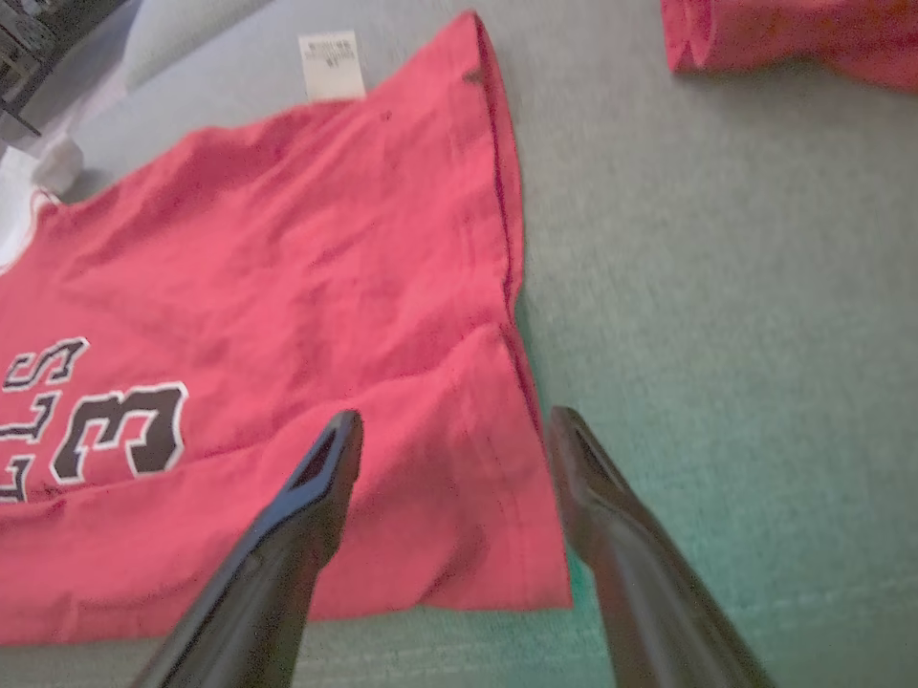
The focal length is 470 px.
depth to the white care label seen at (332,66): 223 mm.
the white care label seen at (332,66) aperture needed: 27 mm.
